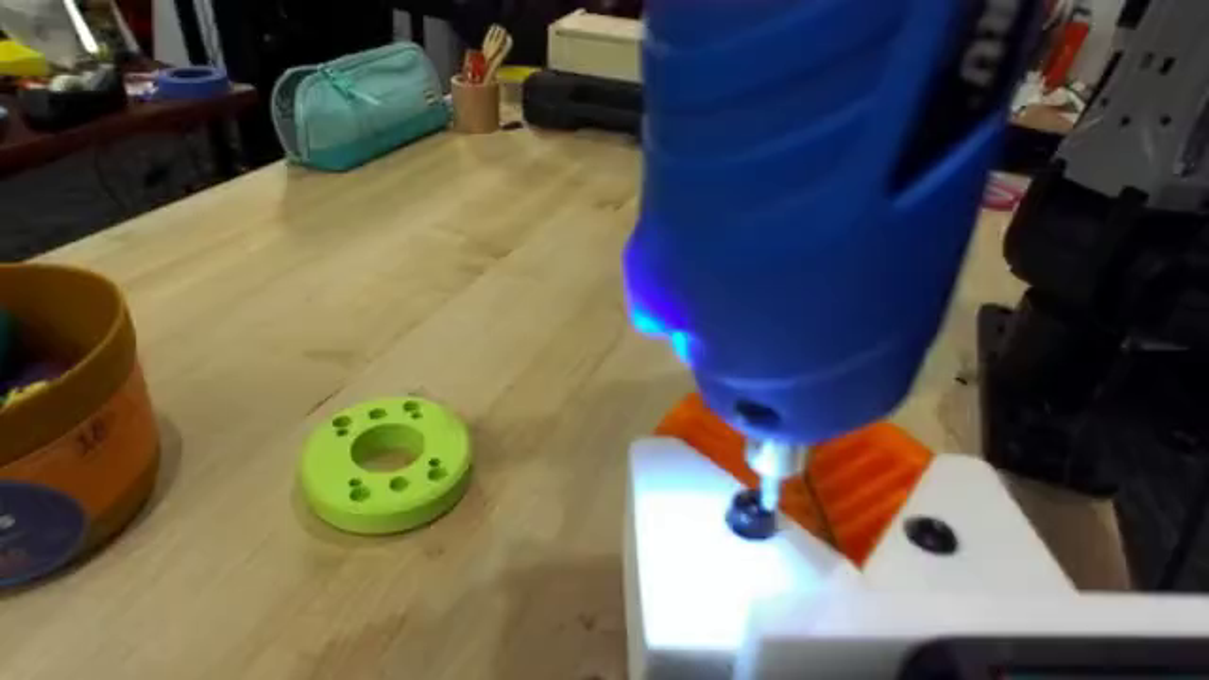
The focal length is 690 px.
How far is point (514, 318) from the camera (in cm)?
51.1
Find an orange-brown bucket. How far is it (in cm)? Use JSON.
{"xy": [68, 425], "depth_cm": 28.4}
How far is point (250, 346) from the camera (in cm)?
46.1
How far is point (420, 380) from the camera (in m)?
0.442
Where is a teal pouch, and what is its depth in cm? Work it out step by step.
Position in the image: (359, 99)
Edge pixels: (346, 56), (371, 159)
Span in pixels = sqrt((371 - 346)^2 + (159 - 56)^2) = 106 px
Real span: about 10.9 cm
Distance = focal length * real span / span in pixels = 690 * 10.9 / 106 = 71.0 cm
